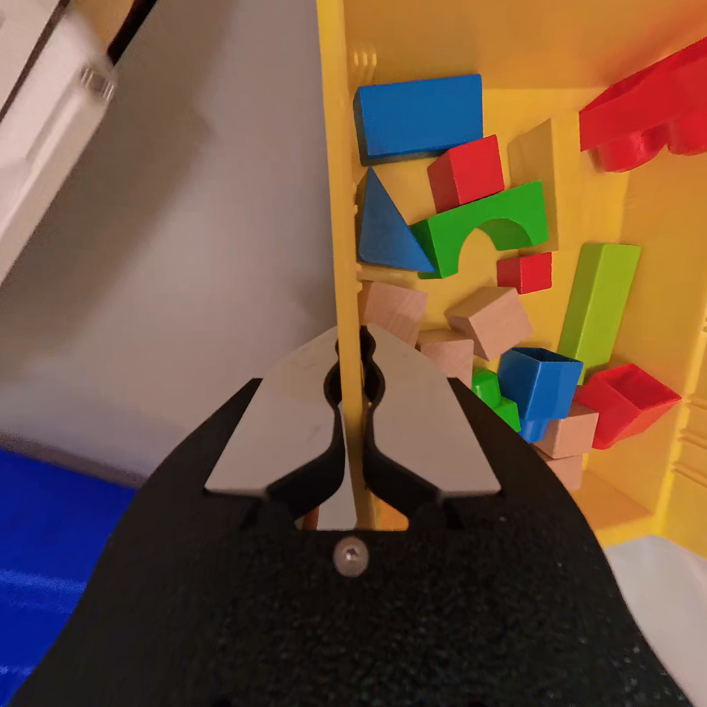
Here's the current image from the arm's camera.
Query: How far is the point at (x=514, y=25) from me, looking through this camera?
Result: Close to 12.3 cm.
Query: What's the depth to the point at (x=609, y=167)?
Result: Approximately 16.4 cm.
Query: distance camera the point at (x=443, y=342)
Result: The depth is 15.5 cm.
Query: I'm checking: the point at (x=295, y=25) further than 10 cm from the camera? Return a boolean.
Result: True
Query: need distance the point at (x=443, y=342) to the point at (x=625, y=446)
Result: It's about 16.7 cm.
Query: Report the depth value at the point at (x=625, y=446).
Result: The camera is 20.7 cm from the point at (x=625, y=446).
